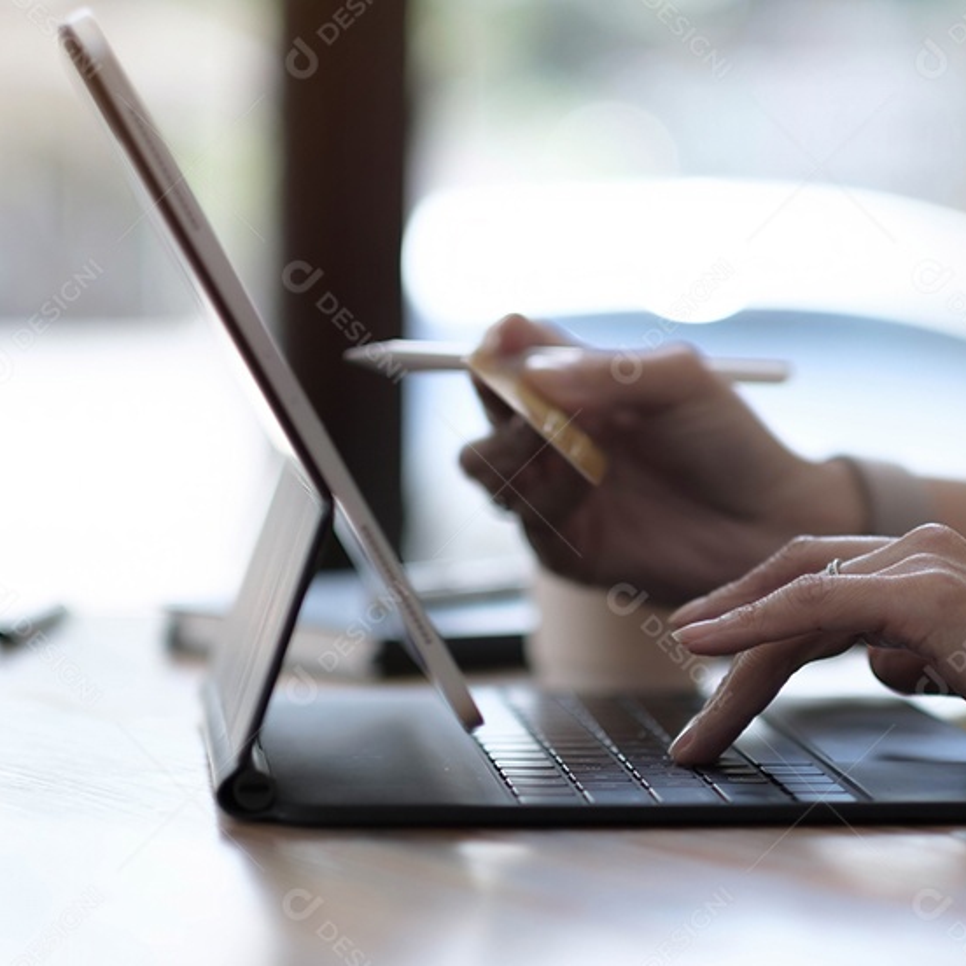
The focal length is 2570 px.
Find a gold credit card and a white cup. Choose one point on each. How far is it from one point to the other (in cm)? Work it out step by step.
Gold credit card: at (538, 413), depth ≈ 93.1 cm
White cup: at (606, 639), depth ≈ 103.8 cm
Offset across the image ≈ 9.3 cm
Depth offset = 103.8 - 93.1 = 10.7 cm
Straight-line distance = √(offset across the image² + depth offset²) = √(9.3² + 10.7²) = 14.2 cm
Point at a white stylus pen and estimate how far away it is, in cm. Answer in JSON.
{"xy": [457, 357], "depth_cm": 94.7}
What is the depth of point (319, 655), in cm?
106.1
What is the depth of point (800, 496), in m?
1.04
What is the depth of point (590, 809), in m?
0.75
